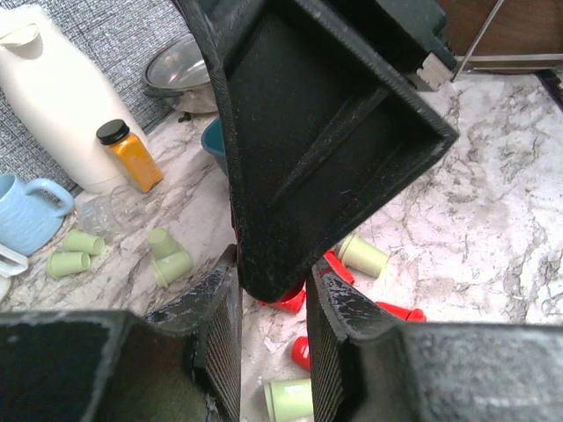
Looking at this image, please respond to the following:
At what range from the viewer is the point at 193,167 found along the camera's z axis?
0.54m

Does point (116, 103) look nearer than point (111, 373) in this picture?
No

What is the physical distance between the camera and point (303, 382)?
0.27 meters

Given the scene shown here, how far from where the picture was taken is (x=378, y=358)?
4.3cm

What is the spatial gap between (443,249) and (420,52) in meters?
0.29

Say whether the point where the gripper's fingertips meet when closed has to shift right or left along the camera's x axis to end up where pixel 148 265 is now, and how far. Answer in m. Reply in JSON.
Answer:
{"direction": "left", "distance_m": 0.159}

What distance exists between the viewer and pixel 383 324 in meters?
0.07

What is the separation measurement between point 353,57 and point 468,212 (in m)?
0.34

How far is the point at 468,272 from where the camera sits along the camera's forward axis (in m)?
0.33

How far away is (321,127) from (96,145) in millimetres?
487

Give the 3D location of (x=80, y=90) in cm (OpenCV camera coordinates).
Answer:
(-27.1, -16.5, 46.0)

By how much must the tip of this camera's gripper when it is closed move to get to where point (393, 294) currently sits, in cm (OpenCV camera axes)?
(11.4, 6.1, 17.9)

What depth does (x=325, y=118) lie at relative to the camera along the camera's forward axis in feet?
0.32

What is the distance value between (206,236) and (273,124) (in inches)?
14.10

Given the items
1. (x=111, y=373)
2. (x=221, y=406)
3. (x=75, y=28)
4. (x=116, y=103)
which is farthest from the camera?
(x=75, y=28)

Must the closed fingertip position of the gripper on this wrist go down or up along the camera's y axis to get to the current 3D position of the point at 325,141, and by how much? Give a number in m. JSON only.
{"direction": "up", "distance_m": 0.038}

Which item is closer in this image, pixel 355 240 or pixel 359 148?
pixel 359 148

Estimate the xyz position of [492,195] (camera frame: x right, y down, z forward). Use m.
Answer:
(0.233, -0.018, 0.377)

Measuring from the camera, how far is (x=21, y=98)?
0.44 meters

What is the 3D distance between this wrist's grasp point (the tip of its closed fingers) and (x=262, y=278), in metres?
0.03

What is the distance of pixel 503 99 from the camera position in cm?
47.7

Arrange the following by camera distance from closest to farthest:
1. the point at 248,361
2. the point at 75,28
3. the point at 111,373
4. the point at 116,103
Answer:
the point at 111,373 → the point at 248,361 → the point at 116,103 → the point at 75,28

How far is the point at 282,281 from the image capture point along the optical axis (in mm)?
119

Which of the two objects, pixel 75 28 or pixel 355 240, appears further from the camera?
pixel 75 28

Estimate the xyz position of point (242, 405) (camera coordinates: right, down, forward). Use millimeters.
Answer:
(-34, 167, 295)

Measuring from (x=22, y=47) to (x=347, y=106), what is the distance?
46.8cm

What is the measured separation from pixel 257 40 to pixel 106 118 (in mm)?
483
